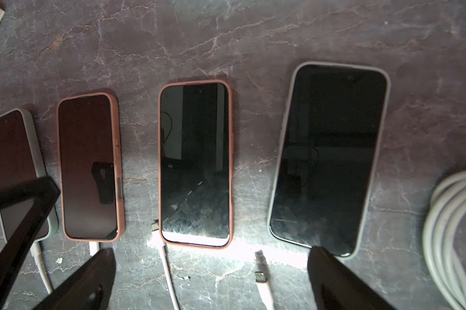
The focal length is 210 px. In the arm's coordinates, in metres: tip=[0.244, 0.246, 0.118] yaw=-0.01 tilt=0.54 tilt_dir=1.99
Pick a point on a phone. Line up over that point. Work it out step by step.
Phone: pixel (338, 98)
Spot straight below the gripper: (237, 202)
Error right in the image ≈ 0.086 m
Error up in the image ≈ 0.089 m
Image right, in the arm's axes = (cos(yaw), sin(yaw)) = (cos(-0.01), sin(-0.01)) = (1.000, -0.010)
Image up, in the arm's axes = (-sin(yaw), cos(yaw)) = (0.010, 1.000)
Move = error right × image right + error up × image up = 0.086 × (1.000, -0.010) + 0.089 × (0.010, 1.000) = (0.087, 0.088) m
Target = tip + move = (0.244, 0.246) + (0.087, 0.088) = (0.331, 0.334) m
Distance to move = √(0.087² + 0.088²) = 0.124 m
Lined up already (within 0.02 m)? 0.124 ≥ 0.02, so no
